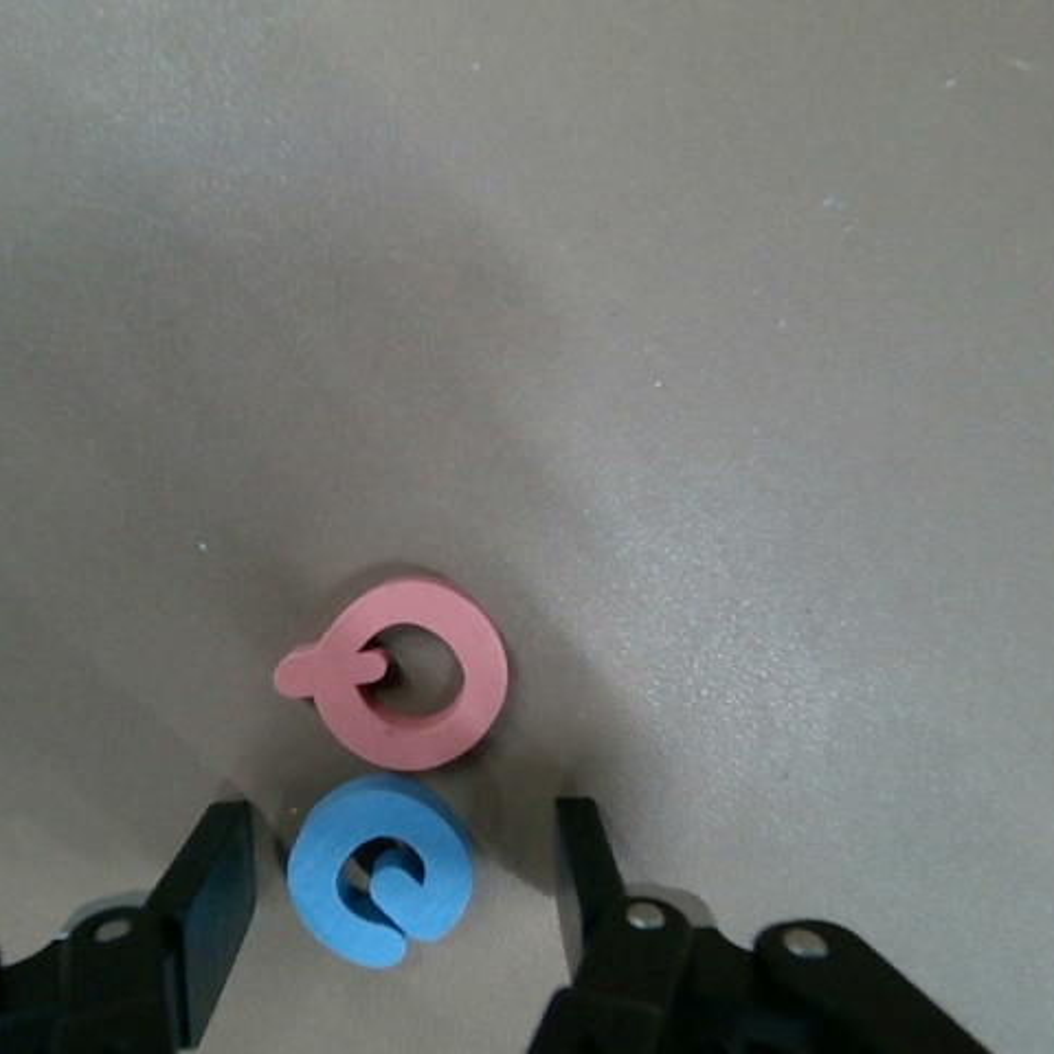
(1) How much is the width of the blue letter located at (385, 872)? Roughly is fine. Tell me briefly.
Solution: Around 0.03 m across.
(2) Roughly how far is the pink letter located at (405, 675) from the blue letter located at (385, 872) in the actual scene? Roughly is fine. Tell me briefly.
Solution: The distance is about 0.03 m.
